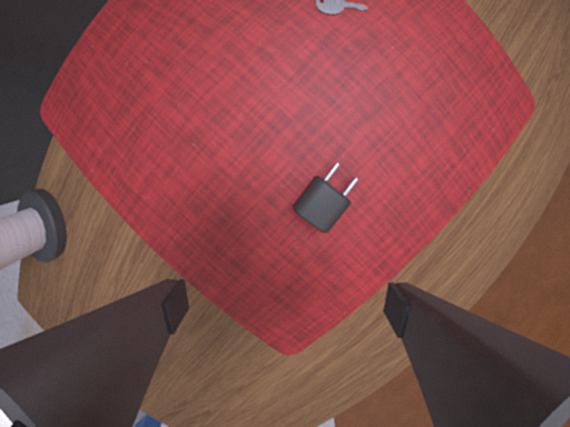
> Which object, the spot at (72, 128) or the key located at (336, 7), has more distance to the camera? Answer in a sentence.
It's the spot at (72, 128).
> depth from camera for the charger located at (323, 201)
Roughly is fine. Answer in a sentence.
Its depth is about 20 centimeters.
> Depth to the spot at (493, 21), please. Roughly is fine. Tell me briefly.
Depth: 17 centimeters.
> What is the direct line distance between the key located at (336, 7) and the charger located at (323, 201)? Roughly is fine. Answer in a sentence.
I'd say 17 centimeters.
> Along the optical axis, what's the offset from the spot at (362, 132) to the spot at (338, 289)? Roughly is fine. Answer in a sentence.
It's 3 centimeters farther away.
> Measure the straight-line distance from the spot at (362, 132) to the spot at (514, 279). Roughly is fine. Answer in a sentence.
They're about 56 centimeters apart.
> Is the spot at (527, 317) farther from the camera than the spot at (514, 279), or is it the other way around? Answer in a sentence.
That's the spot at (514, 279).
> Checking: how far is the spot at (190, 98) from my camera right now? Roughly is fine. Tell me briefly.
Close to 20 centimeters.
